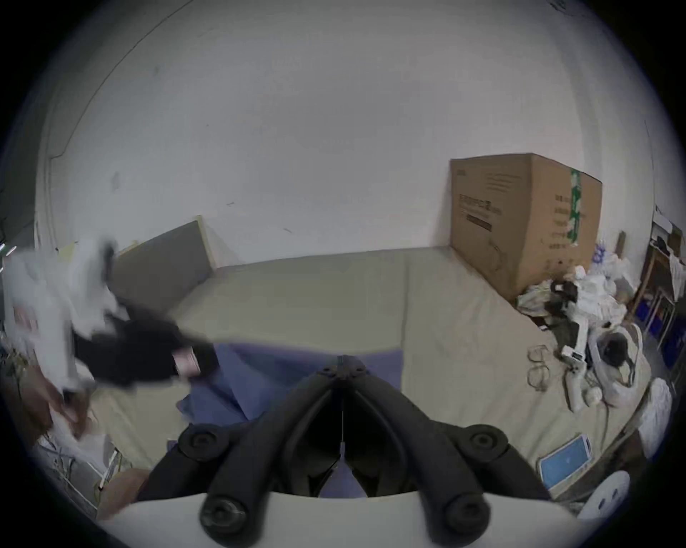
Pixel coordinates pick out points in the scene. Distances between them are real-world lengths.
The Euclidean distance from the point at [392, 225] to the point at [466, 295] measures 0.572 metres.
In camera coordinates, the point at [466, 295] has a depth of 0.617 metres.
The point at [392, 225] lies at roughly 1.051 metres from the camera.
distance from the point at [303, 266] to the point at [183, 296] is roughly 0.694 metres
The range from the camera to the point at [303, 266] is 1.017 metres.
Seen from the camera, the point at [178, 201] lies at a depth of 1.026 metres.
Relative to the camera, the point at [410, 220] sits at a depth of 1.031 metres.
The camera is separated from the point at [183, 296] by 0.875 metres.
